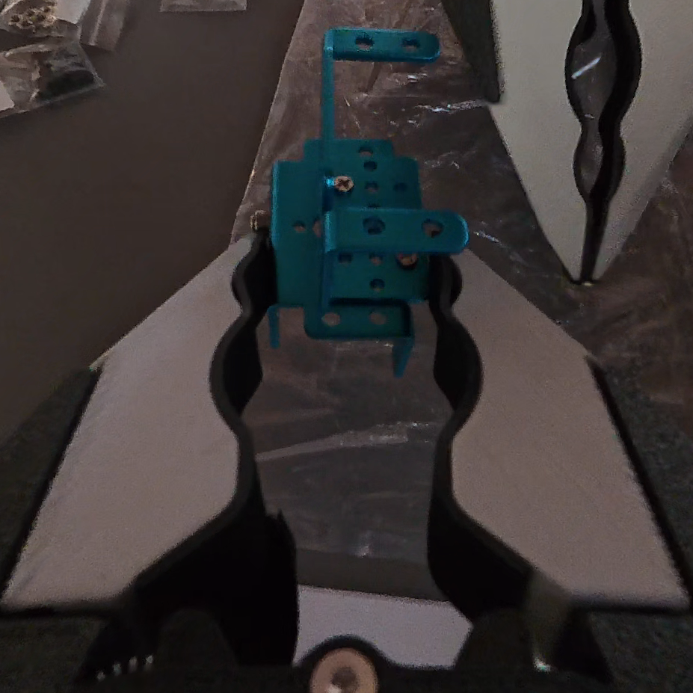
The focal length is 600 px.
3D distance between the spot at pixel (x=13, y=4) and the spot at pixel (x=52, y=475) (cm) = 27.4
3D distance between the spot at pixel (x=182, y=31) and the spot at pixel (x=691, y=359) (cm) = 24.5
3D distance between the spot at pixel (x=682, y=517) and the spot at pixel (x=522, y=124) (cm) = 13.0
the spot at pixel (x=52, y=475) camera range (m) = 0.077
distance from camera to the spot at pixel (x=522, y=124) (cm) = 17.0
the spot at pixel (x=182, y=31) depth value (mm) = 260
